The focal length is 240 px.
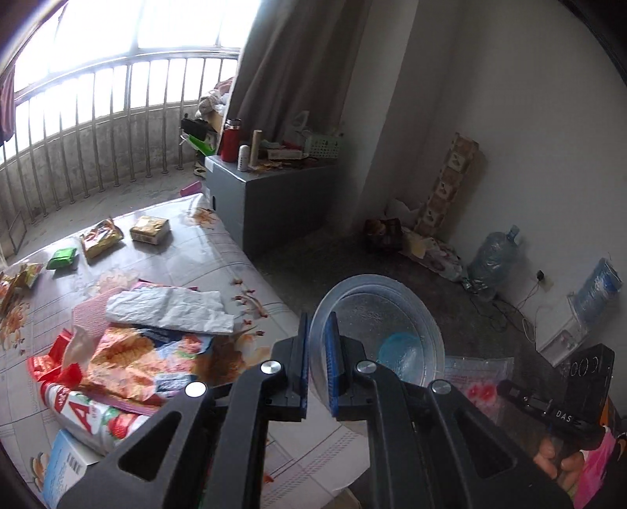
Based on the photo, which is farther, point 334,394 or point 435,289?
point 435,289

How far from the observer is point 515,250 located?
1.030 m

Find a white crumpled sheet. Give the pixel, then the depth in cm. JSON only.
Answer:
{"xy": [169, 309], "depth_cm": 25.8}

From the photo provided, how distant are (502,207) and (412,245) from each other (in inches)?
28.07

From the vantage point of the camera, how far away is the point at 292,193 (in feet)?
3.322

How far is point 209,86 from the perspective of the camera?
141.8 cm

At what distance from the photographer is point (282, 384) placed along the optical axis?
7.5cm

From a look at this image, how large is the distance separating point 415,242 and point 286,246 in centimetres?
70.0

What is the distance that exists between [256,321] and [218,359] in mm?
74

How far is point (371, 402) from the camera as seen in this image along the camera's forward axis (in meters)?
0.068

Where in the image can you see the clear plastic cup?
(386, 333)

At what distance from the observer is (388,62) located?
81.1 cm

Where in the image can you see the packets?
(102, 237)

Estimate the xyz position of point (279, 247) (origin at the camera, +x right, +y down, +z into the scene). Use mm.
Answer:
(-166, -84, 1181)

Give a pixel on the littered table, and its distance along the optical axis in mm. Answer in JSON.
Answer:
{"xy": [250, 289], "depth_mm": 354}

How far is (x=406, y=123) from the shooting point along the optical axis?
1093 millimetres

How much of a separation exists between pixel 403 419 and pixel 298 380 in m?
0.038

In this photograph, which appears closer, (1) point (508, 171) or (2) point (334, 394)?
(2) point (334, 394)

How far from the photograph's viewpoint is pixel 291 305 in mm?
933

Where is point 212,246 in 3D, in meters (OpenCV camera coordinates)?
(-0.181, -0.033, 0.407)

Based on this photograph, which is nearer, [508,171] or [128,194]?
[508,171]

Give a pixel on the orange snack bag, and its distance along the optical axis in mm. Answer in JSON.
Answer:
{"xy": [133, 360], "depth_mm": 184}
